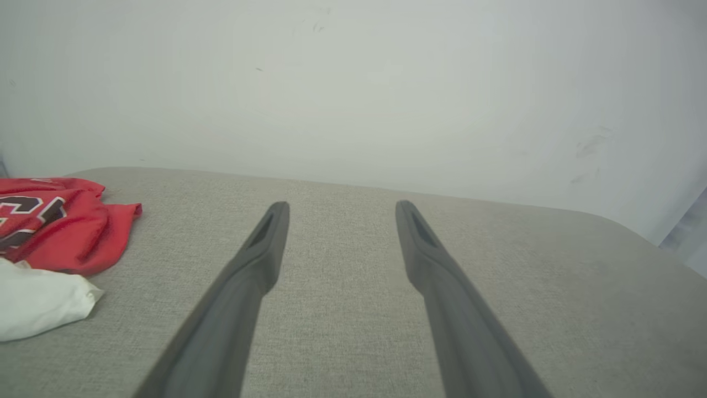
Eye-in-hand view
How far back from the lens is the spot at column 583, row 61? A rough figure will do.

59 cm

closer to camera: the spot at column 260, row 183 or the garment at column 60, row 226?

The garment at column 60, row 226

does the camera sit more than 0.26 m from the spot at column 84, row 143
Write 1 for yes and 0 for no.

1

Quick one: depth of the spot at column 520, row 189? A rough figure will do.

73 cm

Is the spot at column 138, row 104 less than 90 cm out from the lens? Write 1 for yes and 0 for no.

1

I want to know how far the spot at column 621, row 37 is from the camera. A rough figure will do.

57 cm

